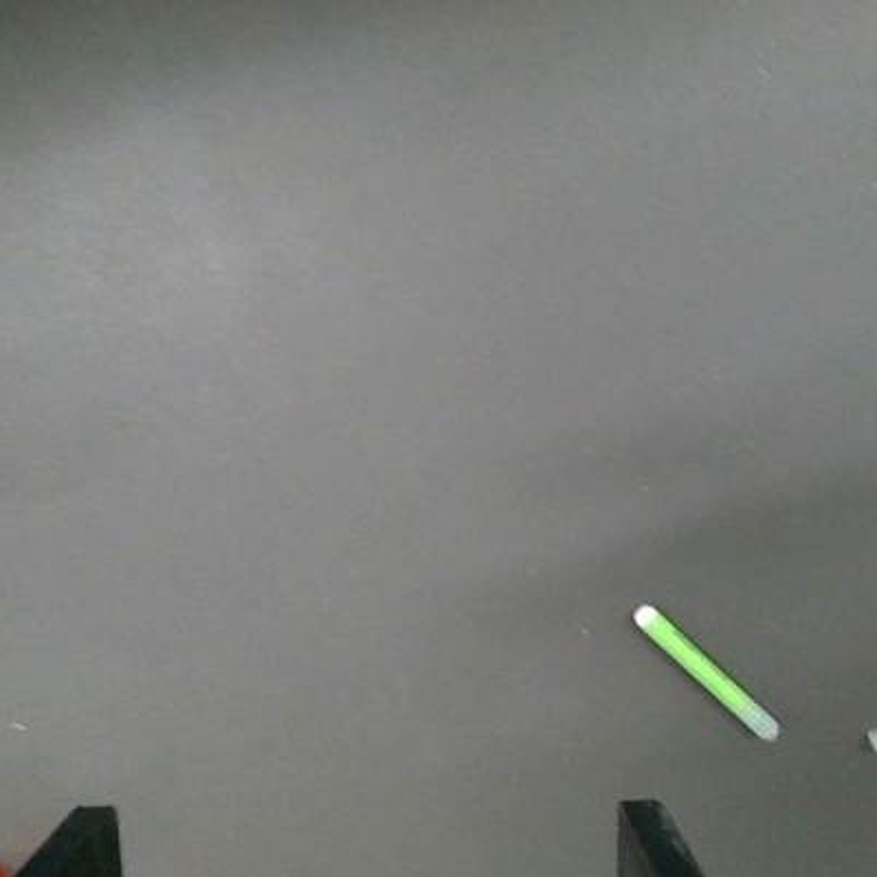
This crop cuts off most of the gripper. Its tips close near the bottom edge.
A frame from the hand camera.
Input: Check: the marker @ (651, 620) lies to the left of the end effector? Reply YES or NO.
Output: NO
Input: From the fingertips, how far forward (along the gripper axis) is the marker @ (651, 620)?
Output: 39.3 centimeters from the fingertips.
